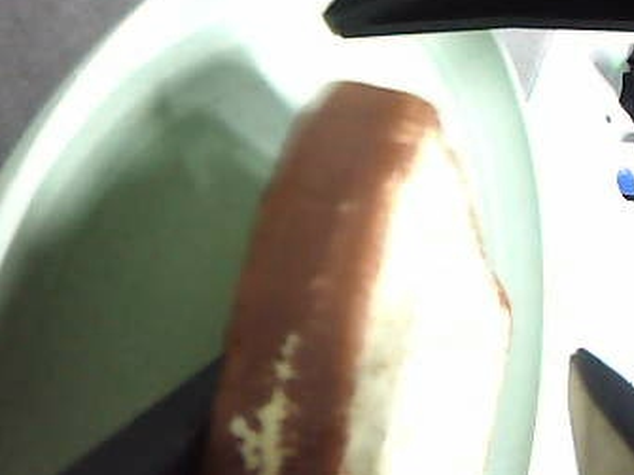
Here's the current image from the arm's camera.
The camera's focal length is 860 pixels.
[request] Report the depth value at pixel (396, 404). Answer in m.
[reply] Depth: 0.094 meters.
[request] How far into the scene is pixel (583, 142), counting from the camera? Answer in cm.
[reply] That's 45.0 centimeters.
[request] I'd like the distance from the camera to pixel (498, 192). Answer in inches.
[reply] That's 9.8 inches.
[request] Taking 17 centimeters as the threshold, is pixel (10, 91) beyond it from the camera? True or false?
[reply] True.
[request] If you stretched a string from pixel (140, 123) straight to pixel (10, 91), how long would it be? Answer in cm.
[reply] About 14.2 centimeters, straight-line.
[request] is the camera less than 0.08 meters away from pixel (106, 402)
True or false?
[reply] False.
